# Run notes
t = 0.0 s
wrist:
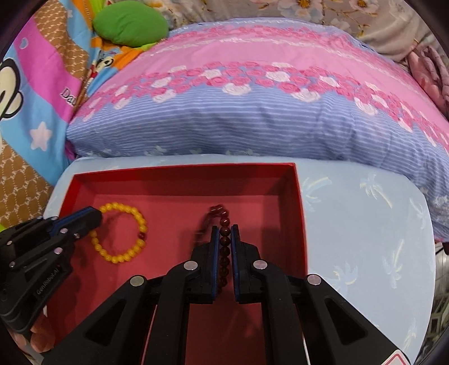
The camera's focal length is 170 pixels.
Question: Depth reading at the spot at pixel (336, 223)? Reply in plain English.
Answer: Along the camera's viewing axis, the spot at pixel (336, 223) is 137 millimetres out.

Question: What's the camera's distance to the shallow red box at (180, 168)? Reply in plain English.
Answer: The shallow red box at (180, 168) sits 134 millimetres from the camera.

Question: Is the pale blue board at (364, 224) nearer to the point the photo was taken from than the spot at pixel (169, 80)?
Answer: yes

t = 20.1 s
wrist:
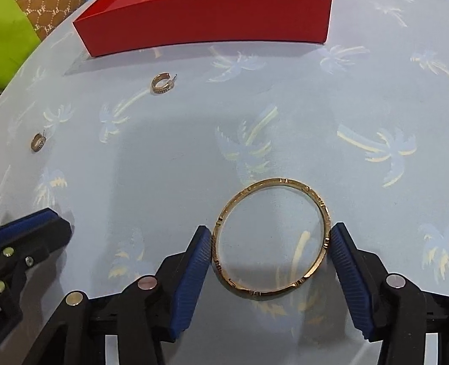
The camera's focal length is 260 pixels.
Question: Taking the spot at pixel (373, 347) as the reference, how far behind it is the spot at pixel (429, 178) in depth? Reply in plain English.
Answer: Depth-wise, the spot at pixel (429, 178) exceeds the spot at pixel (373, 347) by 28 millimetres.

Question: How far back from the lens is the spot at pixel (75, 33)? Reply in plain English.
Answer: The spot at pixel (75, 33) is at a depth of 294 millimetres.

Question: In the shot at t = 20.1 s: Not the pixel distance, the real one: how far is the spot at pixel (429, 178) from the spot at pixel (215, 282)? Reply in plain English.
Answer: The 3D distance between the spot at pixel (429, 178) and the spot at pixel (215, 282) comes to 132 millimetres.

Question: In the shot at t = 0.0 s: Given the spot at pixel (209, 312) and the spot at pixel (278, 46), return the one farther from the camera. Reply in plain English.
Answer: As for the spot at pixel (209, 312) and the spot at pixel (278, 46), the farther away is the spot at pixel (278, 46).

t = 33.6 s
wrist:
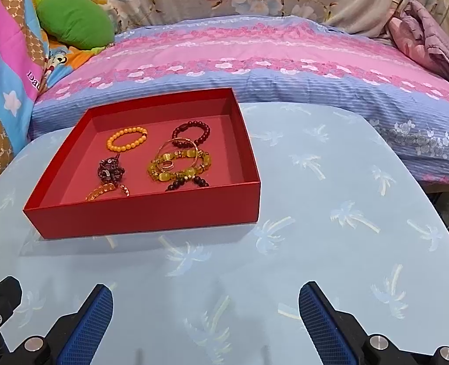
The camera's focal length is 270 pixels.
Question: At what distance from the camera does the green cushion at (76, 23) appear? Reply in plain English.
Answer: From the lens, the green cushion at (76, 23) is about 750 millimetres away.

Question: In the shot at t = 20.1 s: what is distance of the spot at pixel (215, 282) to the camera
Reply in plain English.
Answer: From where the picture was taken, the spot at pixel (215, 282) is about 121 millimetres away.

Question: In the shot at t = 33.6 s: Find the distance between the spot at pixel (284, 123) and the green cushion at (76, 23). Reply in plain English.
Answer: Going straight from the spot at pixel (284, 123) to the green cushion at (76, 23) covers 858 millimetres.

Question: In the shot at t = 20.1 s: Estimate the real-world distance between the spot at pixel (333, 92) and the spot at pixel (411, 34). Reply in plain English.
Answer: distance from the spot at pixel (333, 92) to the spot at pixel (411, 34) is roughly 134 millimetres

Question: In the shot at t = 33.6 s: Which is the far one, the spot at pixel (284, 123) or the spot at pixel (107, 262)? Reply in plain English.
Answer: Between the spot at pixel (284, 123) and the spot at pixel (107, 262), the more distant from the lens is the spot at pixel (284, 123).

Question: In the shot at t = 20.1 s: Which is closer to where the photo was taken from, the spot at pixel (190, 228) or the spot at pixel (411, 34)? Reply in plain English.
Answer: Of the two, the spot at pixel (190, 228) and the spot at pixel (411, 34), the one nearest the camera is the spot at pixel (190, 228).

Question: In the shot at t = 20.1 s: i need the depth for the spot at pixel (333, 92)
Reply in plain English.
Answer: The spot at pixel (333, 92) appears at a camera distance of 158 millimetres.

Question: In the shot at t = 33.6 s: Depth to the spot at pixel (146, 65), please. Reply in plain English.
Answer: Seen from the camera, the spot at pixel (146, 65) lies at a depth of 618 millimetres.

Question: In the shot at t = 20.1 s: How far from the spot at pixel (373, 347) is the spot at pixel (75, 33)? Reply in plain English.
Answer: The straight-line distance between the spot at pixel (75, 33) and the spot at pixel (373, 347) is 458 millimetres.

